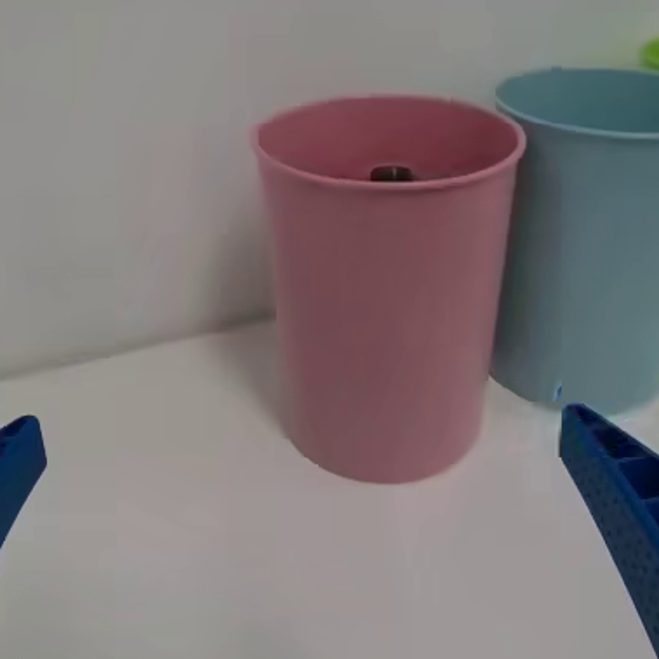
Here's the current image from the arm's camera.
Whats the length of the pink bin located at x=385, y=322 26.7 cm
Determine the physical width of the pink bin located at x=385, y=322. 14.0 cm
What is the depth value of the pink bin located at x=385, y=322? 40.3 cm
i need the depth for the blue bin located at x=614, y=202 43.5 cm
